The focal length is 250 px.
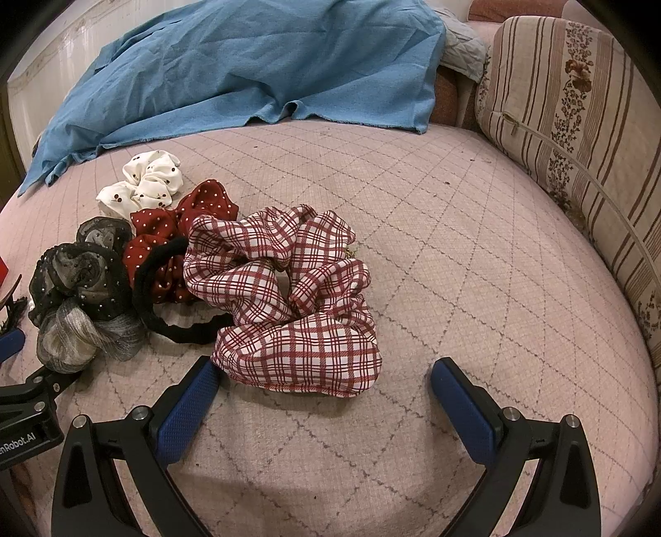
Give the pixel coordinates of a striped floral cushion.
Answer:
(578,136)

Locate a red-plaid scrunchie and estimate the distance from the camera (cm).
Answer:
(289,302), 9.4 cm

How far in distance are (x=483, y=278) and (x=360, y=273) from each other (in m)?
0.103

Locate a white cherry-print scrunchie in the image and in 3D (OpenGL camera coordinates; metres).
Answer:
(143,186), at (-0.156, 0.084, -0.162)

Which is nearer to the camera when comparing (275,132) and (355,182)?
(355,182)

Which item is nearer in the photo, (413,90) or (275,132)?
(275,132)

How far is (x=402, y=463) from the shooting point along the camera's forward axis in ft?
0.269

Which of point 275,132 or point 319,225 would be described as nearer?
point 319,225

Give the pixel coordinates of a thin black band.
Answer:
[174, 330]

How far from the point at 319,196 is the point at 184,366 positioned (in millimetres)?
153

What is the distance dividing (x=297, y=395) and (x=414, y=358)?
0.187 ft

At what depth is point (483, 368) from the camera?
10.8cm

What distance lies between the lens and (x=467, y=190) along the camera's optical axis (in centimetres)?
22.0

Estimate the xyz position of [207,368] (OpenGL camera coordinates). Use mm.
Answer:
(-49, -35, -93)

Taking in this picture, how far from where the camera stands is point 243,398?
0.098 m

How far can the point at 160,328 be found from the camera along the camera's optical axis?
3.90 inches

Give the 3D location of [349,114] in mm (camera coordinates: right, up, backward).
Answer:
(37, 279, -345)

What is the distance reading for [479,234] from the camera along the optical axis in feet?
0.575

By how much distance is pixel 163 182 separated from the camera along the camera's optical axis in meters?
0.174

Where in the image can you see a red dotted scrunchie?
(177,231)

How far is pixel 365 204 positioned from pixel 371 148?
12.3 centimetres

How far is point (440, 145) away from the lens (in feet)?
0.985
